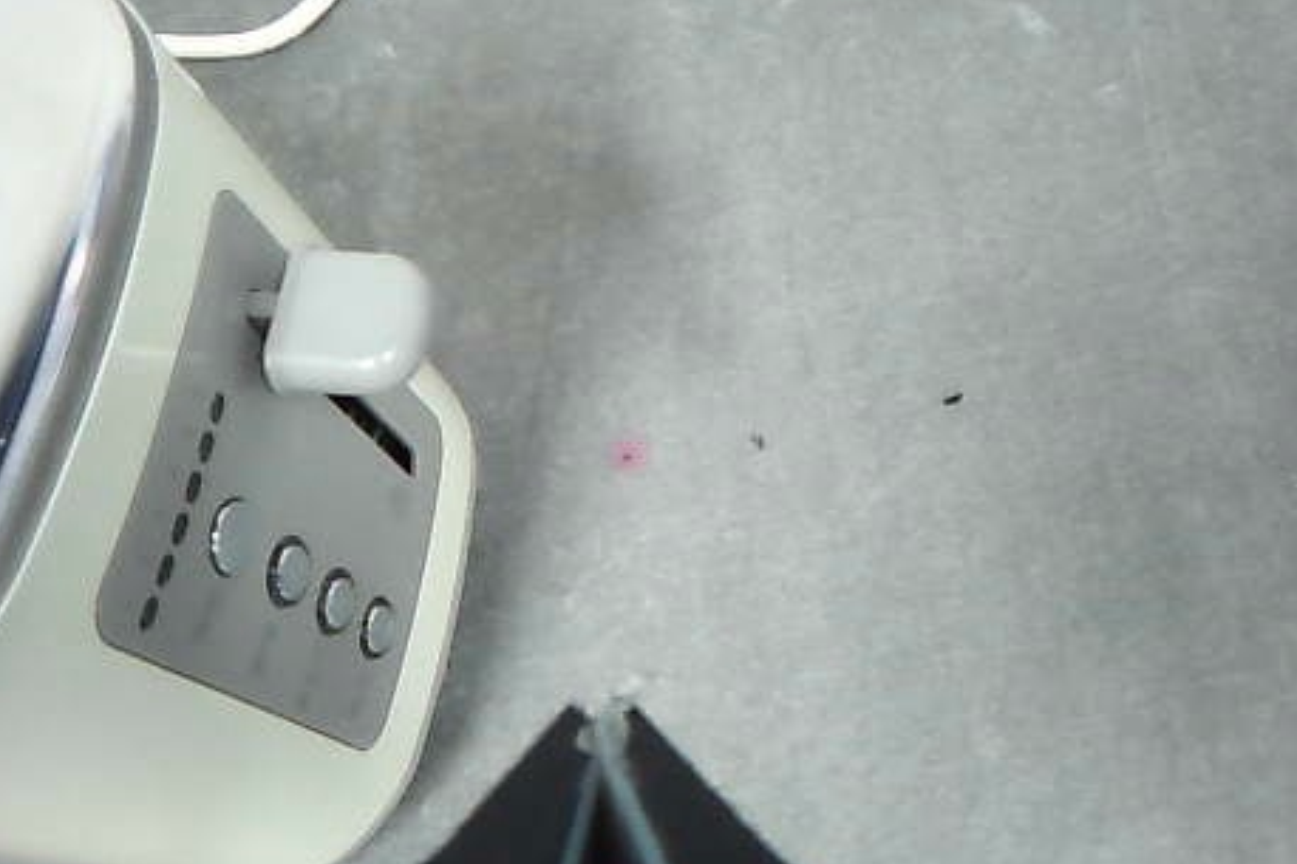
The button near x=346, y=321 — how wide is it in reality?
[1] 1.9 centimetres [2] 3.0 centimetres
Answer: 2
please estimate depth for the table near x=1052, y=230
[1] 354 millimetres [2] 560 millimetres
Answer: 1
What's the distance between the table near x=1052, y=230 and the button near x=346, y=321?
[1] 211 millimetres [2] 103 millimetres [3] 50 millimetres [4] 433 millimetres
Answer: 1
